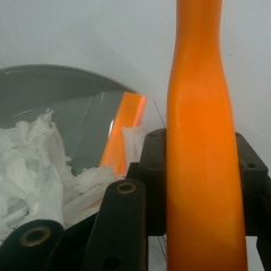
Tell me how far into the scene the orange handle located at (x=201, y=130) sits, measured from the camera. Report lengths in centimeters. roughly 8 centimeters
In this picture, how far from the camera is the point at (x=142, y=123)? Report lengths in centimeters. roughly 18 centimeters
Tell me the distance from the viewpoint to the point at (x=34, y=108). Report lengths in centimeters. roughly 20 centimeters
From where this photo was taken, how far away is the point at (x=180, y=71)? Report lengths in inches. roughly 4 inches
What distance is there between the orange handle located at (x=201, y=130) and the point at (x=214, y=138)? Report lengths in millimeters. roughly 5 millimeters
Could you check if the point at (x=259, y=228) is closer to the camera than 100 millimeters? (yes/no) yes
